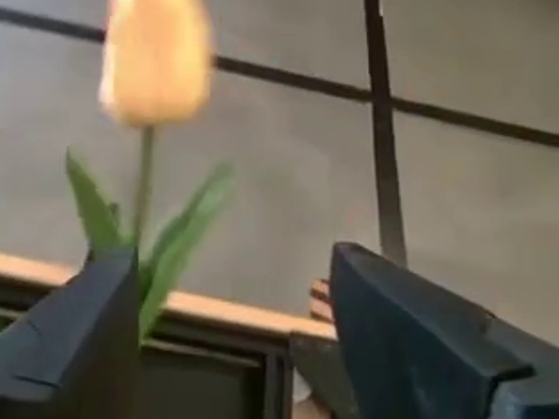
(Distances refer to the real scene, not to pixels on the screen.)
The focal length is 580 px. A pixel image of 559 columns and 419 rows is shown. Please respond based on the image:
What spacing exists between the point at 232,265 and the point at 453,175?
82.0cm

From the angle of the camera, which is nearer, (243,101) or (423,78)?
(243,101)

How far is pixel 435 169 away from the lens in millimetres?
1915

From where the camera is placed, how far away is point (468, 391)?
0.070m

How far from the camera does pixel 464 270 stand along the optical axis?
67.38 inches

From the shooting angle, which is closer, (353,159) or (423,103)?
(353,159)

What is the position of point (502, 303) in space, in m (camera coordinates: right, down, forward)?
(0.583, 0.245, 1.683)

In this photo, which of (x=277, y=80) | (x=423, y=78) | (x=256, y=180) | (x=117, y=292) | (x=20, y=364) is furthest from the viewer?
(x=423, y=78)

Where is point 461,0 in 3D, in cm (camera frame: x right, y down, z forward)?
(76.1, -89.1, 255.9)

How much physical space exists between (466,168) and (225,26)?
93.6 centimetres

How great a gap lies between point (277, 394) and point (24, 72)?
1.542m

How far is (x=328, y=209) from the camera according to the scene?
5.560 ft

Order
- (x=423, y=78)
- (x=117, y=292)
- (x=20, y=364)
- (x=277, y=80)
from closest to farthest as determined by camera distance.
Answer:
(x=20, y=364)
(x=117, y=292)
(x=277, y=80)
(x=423, y=78)

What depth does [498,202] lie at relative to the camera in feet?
6.257

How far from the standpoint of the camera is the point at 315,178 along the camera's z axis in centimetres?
174.2

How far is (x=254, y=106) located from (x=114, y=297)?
179.8 cm

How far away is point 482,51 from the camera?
7.808 ft

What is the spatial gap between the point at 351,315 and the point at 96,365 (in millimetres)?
45

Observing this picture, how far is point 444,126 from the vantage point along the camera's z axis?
2043 mm

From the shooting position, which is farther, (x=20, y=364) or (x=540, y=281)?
(x=540, y=281)

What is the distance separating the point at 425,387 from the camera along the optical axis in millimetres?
79

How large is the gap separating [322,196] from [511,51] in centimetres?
122.4

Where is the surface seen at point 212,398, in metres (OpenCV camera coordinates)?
(-0.048, 0.131, 0.416)
